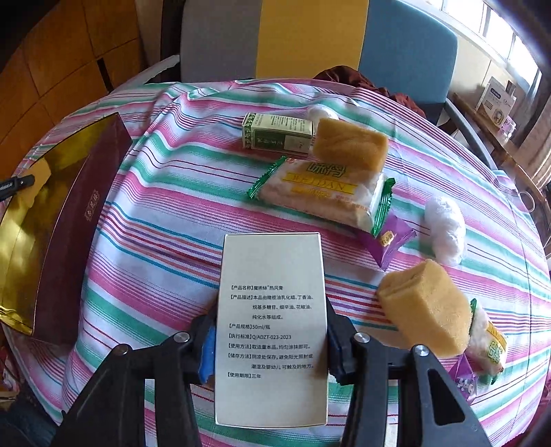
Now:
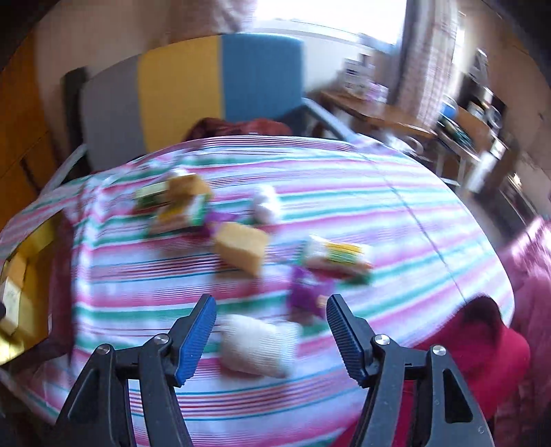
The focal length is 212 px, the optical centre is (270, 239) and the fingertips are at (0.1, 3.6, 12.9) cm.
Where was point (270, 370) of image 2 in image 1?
out of view
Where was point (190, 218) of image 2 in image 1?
[368, 216]
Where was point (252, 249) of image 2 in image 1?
[456, 336]
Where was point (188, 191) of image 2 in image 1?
[363, 157]
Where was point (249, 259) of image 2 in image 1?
[443, 347]
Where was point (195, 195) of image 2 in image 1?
[374, 171]
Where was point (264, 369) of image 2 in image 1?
out of view
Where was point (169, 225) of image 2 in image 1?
[307, 202]
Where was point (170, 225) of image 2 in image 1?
[309, 204]
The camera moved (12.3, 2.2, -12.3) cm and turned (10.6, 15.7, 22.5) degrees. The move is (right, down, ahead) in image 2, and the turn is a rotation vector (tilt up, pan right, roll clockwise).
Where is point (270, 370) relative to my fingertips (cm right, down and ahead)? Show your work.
Match in image 1: out of view, so can't triangulate
Depth by eye ≈ 15.7 cm
Right of the camera ≈ 0.0 cm
Down from the camera ≈ 11.3 cm
Offset = (right, down, depth) − fingertips = (0.0, 11.3, 15.7) − (0.1, 3.6, 12.9) = (-0.1, 7.7, 2.8) cm
Would closing now pinch that exact spot? no
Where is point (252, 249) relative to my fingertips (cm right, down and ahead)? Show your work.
Match in image 1: (456, 336)
Lens distortion: too large to triangulate
Depth by eye ≈ 22.3 cm
Right of the camera = (x − centre x) × depth / focal length = (252 − 270) × 22.3 / 212 = -1.9 cm
Down from the camera = (y − centre y) × depth / focal length = (249 − 239) × 22.3 / 212 = 1.1 cm
Offset = (right, down, depth) − fingertips = (-1.9, 1.1, 22.3) − (0.1, 3.6, 12.9) = (-2.0, -2.5, 9.4) cm
Would closing now pinch that exact spot? no
